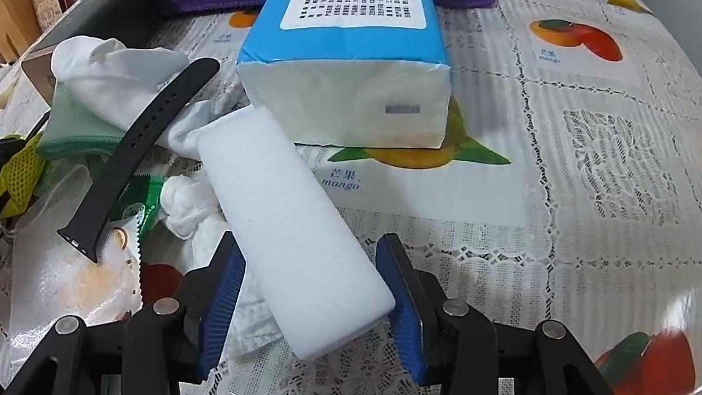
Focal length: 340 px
Q1. Find the true width of the white sponge block. Measure in millimeters. Digits only.
A1. 31

Q2. Between the black strap at 85,228 and the white sponge block at 320,286, what's the distance in millimeters? Digits only.
A2. 119

Q3. In this picture, how far from the camera is the white sponge block in millimeters? Digits only.
A3. 88

Q4. Need depth of the black strap at 85,228 from the camera. Measure in millimeters. Digits only.
A4. 135

